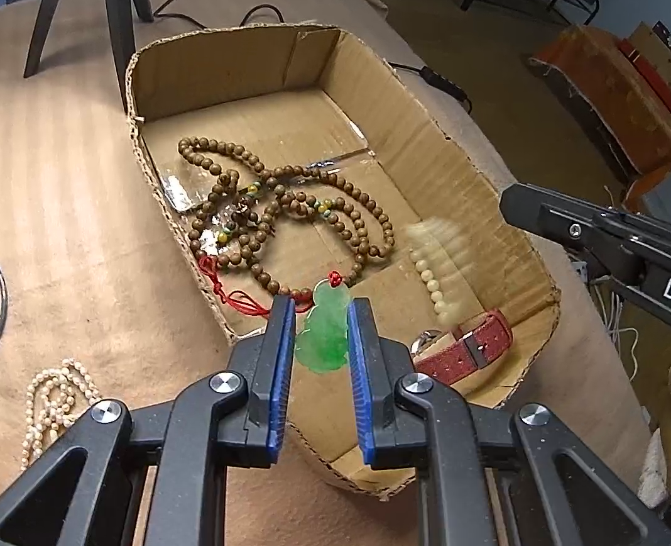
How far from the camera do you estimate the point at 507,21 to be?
4.928 ft

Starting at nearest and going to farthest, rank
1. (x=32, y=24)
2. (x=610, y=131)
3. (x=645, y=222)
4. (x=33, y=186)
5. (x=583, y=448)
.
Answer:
(x=583, y=448), (x=645, y=222), (x=33, y=186), (x=32, y=24), (x=610, y=131)

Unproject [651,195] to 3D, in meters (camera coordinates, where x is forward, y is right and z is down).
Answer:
(1.254, 1.395, -0.261)

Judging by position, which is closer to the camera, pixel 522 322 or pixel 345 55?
pixel 522 322

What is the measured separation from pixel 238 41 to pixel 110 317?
19.1 cm

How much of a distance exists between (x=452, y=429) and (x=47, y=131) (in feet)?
0.945

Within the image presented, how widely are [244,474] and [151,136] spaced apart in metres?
0.212

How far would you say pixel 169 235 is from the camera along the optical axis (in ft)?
0.686

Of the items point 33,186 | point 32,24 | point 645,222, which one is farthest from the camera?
point 32,24

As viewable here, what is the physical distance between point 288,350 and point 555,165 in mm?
1190

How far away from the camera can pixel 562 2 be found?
79.06 inches

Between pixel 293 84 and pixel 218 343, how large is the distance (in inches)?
8.16

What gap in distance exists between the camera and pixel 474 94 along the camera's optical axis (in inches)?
40.30

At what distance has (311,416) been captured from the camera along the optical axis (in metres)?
0.191

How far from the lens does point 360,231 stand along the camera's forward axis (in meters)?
0.245

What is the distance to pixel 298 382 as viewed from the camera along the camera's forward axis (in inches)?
7.72

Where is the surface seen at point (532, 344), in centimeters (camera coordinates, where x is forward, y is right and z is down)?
(19.5, 10.9, 4.3)

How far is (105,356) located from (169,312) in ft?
0.142

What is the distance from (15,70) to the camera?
0.673 ft

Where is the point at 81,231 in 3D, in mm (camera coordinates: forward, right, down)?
(190, -147, -19)

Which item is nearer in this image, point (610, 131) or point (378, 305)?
point (378, 305)

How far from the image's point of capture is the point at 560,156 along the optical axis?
1.054 meters

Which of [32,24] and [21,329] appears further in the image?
[32,24]
